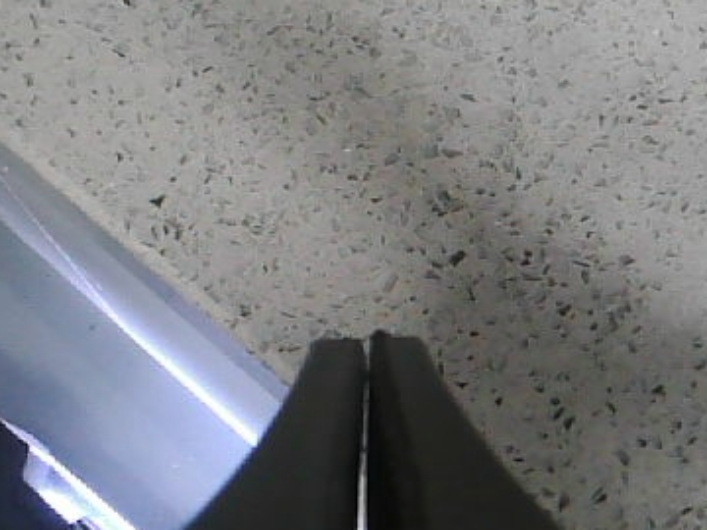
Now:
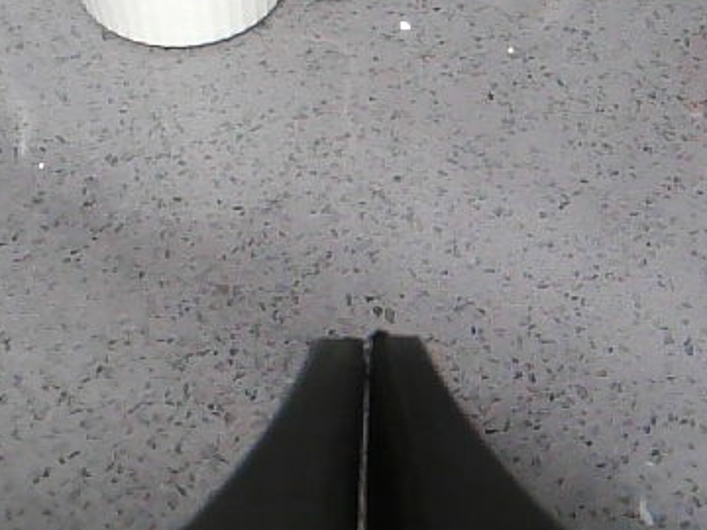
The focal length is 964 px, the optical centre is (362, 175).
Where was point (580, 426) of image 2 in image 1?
out of view
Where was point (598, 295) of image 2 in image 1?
out of view
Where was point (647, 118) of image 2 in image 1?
out of view
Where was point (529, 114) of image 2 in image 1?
out of view
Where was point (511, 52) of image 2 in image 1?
out of view
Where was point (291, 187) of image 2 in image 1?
out of view
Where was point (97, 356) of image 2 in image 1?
out of view
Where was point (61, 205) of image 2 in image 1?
out of view
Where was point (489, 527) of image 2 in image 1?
on the gripper
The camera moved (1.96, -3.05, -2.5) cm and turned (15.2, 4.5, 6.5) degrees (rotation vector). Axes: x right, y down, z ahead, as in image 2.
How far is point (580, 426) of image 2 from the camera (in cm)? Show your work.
In image 1: out of view, so can't triangulate
Depth ≈ 25.2 cm
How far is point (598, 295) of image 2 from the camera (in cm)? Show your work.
In image 1: out of view, so can't triangulate
Depth ≈ 27.8 cm
